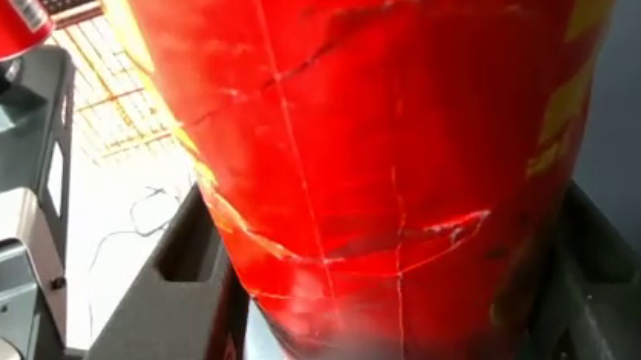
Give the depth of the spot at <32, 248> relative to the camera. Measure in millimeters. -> 397 mm
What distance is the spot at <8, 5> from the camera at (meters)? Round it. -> 0.40 m
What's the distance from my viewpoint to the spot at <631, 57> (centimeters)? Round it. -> 22 cm
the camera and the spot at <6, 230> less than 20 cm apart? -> no
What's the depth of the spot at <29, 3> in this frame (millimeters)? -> 420 mm
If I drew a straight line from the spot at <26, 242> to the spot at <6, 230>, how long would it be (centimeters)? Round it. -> 2 cm
